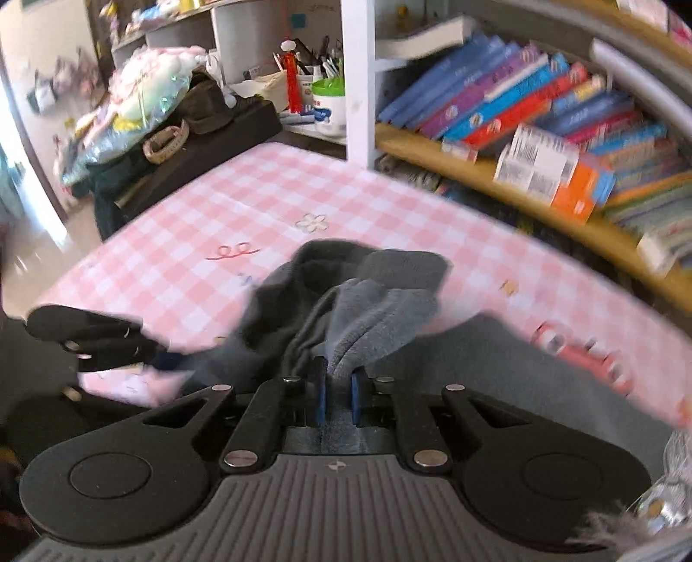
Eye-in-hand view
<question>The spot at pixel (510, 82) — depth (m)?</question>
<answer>~0.322 m.</answer>
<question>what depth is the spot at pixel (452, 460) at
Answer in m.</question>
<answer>~0.054 m.</answer>
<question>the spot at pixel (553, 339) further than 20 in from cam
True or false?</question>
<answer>False.</answer>
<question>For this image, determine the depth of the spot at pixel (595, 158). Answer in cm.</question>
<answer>~29.5 cm.</answer>
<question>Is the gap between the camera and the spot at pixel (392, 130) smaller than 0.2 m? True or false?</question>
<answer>False.</answer>
